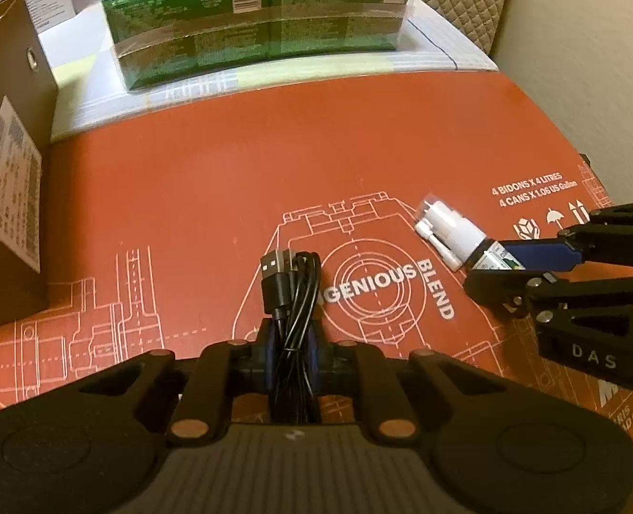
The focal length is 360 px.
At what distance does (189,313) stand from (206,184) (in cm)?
8.7

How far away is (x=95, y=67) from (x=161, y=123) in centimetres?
14.6

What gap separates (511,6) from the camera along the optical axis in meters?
0.640

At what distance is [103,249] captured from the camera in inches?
7.41

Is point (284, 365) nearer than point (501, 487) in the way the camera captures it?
No

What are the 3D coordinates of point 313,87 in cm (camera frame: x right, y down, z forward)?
(-0.1, -14.1, 27.4)

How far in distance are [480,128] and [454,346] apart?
0.637ft

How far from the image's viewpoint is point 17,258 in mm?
141

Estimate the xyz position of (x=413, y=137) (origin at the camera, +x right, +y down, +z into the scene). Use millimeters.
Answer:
(75, -91, 254)

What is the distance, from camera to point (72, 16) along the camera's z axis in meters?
0.340

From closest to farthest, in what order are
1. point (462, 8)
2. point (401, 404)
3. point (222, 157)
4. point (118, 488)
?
point (118, 488) → point (401, 404) → point (222, 157) → point (462, 8)

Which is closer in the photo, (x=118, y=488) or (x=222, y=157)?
(x=118, y=488)

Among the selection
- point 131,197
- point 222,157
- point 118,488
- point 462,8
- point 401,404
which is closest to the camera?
point 118,488

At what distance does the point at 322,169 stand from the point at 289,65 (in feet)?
0.417

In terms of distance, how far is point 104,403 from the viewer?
61 mm

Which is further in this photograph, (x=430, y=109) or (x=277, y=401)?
(x=430, y=109)

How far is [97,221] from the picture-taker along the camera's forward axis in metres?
0.197

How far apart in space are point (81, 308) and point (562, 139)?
0.426 metres

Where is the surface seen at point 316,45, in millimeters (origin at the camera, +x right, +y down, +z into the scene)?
(2, -190, 281)

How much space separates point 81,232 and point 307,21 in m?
0.243

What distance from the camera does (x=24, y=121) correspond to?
173 millimetres

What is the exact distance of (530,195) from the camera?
0.778 ft

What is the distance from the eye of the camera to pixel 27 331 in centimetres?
15.6
